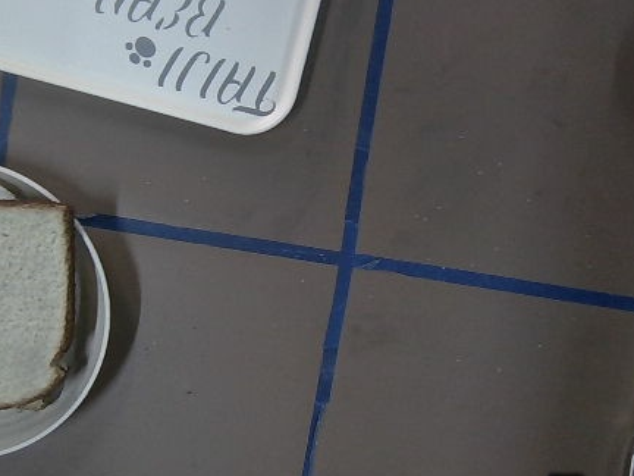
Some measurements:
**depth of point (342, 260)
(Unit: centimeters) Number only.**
47.1

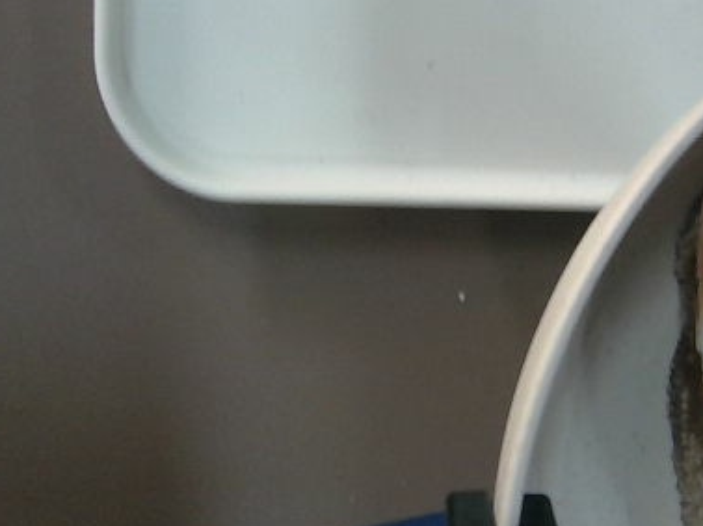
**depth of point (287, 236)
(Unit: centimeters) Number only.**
24.3

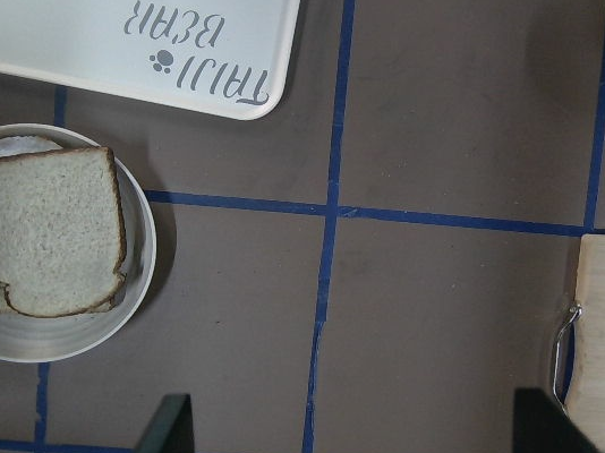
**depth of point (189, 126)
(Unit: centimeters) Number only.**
46.4

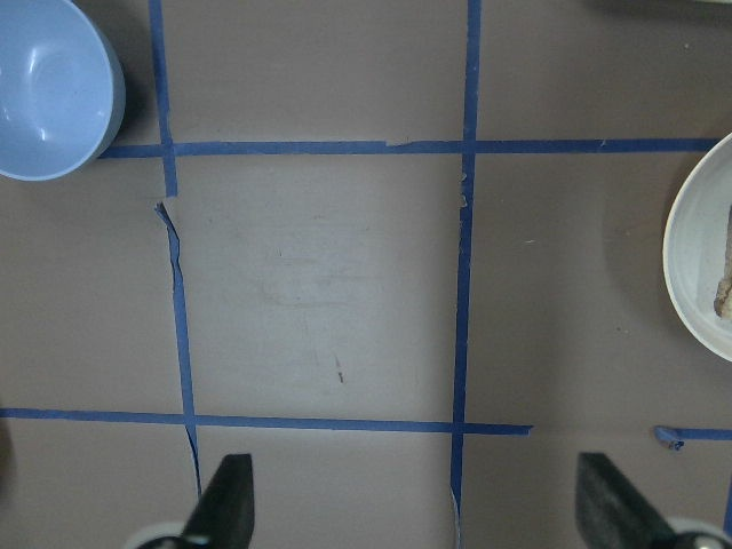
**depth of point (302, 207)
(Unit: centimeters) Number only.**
43.0

